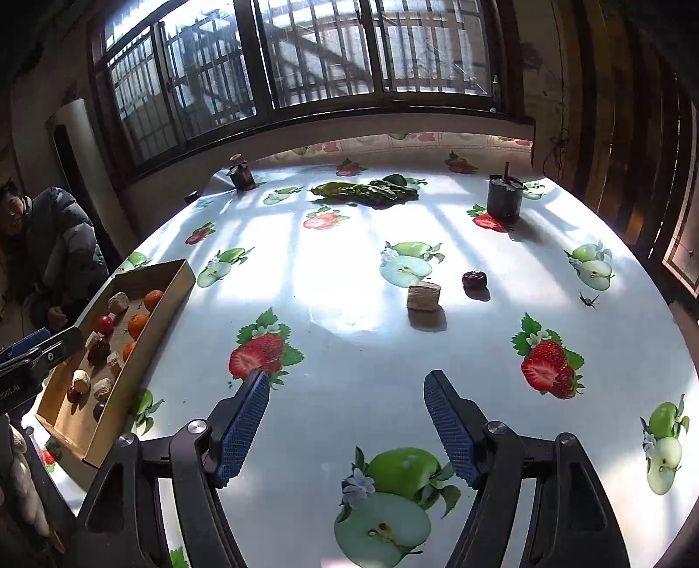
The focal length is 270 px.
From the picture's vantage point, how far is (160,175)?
1312 millimetres

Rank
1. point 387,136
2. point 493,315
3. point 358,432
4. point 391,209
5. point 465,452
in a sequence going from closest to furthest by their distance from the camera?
point 465,452
point 358,432
point 493,315
point 391,209
point 387,136

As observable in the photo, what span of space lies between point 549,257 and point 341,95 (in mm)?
1307

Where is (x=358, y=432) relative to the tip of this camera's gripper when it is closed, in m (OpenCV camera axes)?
(0.008, 0.057, 0.046)

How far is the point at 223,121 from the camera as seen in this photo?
47.71 inches

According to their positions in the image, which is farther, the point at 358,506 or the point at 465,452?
the point at 358,506

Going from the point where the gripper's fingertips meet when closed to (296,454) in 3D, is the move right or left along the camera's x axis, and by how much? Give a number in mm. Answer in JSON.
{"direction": "left", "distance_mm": 36}

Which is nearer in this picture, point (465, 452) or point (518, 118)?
point (465, 452)

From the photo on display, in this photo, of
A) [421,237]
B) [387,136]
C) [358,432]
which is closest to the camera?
[358,432]

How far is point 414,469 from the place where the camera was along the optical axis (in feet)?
0.487

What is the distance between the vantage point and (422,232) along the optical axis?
1.146 ft

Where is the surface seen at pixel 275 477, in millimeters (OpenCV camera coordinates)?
(-49, 124, 155)

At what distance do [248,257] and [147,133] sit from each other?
2016mm

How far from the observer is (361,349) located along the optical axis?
0.228 metres

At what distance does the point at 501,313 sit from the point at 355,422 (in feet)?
0.558

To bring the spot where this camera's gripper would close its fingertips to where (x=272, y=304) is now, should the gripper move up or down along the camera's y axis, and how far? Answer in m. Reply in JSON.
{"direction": "up", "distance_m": 0.034}

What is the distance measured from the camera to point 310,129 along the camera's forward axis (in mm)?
1090

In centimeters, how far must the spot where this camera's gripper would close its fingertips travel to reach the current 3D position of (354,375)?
8.4

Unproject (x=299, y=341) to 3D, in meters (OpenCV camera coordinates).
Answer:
(-0.042, 0.037, 0.243)

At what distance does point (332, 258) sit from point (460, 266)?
0.509 ft

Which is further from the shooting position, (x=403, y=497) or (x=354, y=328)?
(x=354, y=328)

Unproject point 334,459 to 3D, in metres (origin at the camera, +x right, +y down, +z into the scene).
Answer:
(-0.008, 0.109, 0.162)

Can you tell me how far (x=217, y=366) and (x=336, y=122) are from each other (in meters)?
1.220

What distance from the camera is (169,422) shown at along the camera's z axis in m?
0.191

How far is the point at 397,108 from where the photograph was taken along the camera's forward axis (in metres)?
0.966

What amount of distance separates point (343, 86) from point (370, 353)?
55.16 inches

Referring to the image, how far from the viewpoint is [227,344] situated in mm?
252
